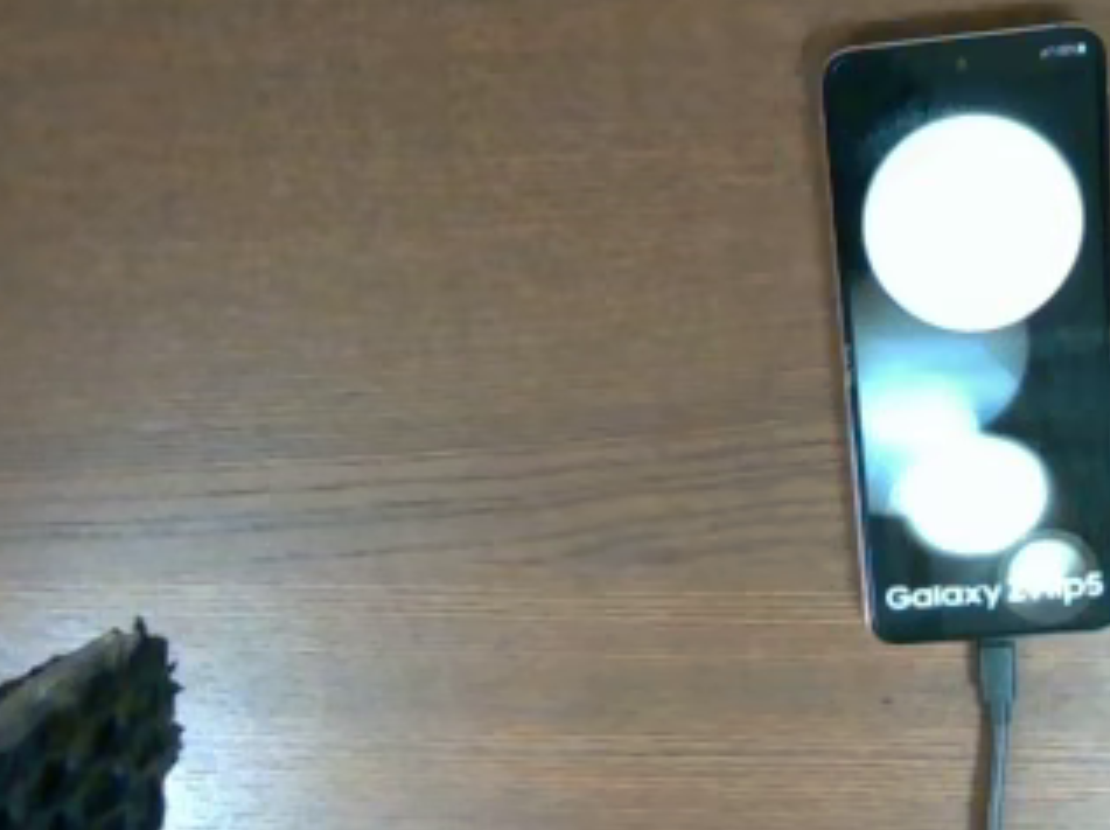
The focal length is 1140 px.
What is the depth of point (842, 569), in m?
0.324
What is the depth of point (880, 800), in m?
0.339
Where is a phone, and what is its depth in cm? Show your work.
Pixel: (971, 194)
Endpoints: (960, 35), (1003, 636)
Apparent size = √((1003 - 960)² + (636 - 35)²) = 603 px
Actual size ≈ 16.4 cm
Depth = focal length × actual size / apparent size = 1140 × 16.4 / 603 = 31.0 cm
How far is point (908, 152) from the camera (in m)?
0.292
